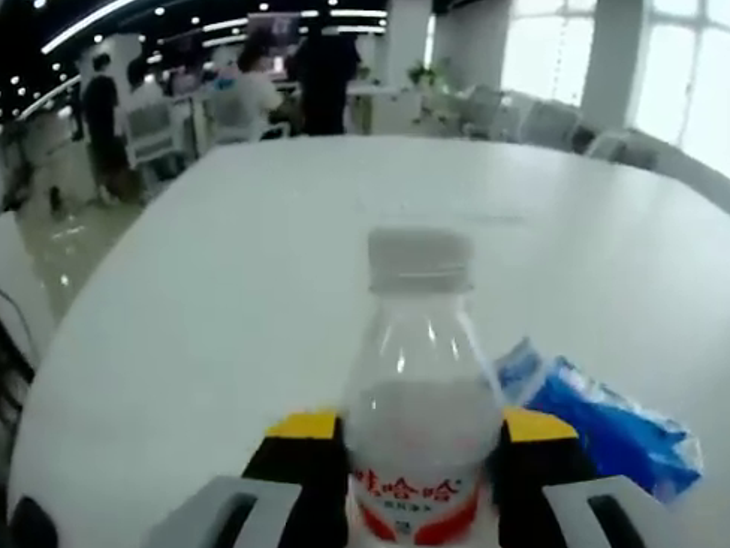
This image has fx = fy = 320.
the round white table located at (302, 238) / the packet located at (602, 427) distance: 39.5 cm
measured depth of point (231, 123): 211.2 cm
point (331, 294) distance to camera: 33.4 cm
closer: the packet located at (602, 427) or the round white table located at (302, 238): the packet
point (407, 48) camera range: 456.4 cm
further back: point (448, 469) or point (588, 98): point (588, 98)
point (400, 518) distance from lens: 8.2 cm
